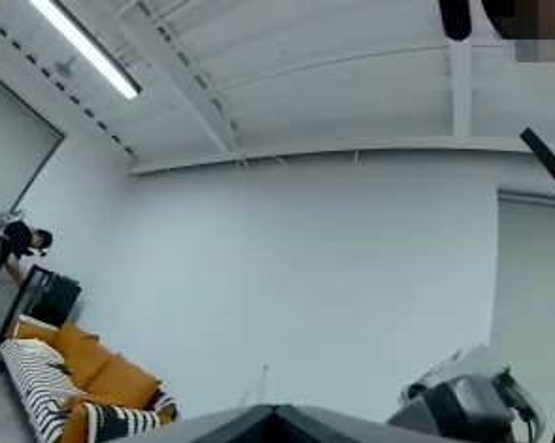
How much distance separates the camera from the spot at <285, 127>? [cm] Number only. 252.1
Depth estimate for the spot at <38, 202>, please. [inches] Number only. 111.4
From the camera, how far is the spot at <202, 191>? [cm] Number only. 288.8
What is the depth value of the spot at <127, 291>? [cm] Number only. 249.7
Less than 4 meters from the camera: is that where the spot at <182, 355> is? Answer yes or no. Yes
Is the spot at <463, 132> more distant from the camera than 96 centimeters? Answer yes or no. Yes
